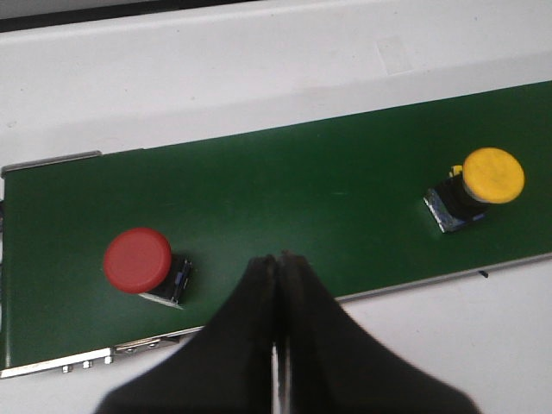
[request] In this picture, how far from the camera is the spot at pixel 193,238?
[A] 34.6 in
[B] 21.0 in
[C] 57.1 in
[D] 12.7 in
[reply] D
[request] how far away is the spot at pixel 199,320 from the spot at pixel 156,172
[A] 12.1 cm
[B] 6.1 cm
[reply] A
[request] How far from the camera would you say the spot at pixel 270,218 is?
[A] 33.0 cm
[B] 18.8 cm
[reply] A
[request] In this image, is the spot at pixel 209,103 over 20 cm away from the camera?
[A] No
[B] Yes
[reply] B
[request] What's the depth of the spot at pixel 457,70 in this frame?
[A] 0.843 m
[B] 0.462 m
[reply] B
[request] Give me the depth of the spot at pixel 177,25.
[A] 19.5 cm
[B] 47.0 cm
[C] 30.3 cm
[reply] B
